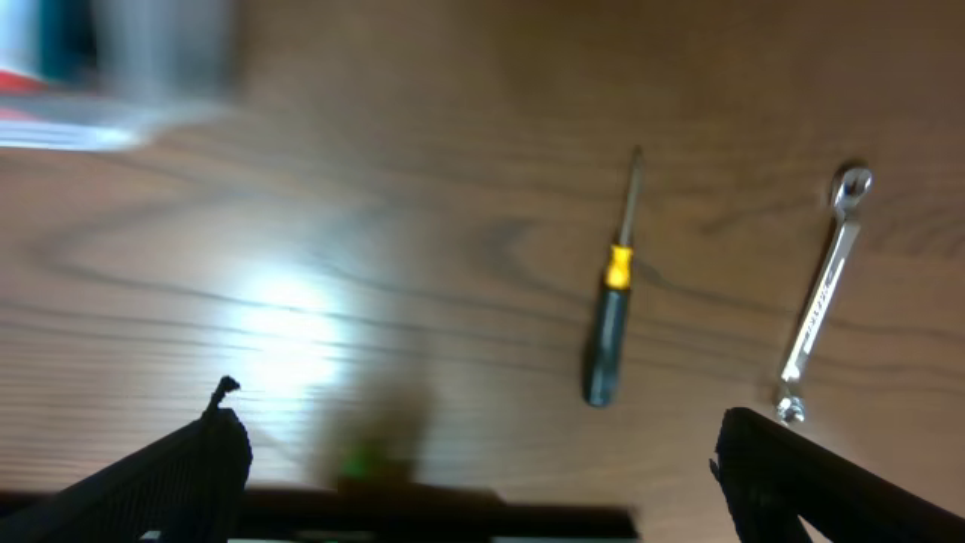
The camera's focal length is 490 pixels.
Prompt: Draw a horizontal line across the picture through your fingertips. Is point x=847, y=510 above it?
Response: No.

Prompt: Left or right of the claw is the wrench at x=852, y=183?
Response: Right, judging by the image.

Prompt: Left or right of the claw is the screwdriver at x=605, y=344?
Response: Right, judging by the image.

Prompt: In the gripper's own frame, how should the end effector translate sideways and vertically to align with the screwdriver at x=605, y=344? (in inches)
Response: It's 2.8 inches right and 3.3 inches down in the gripper's frame.

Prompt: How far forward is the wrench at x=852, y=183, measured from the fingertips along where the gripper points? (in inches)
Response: Close to 8.0 inches.

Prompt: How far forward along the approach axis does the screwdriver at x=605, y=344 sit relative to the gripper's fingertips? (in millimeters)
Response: Around 167 millimeters to go.

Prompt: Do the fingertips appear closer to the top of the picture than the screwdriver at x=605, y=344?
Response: No.

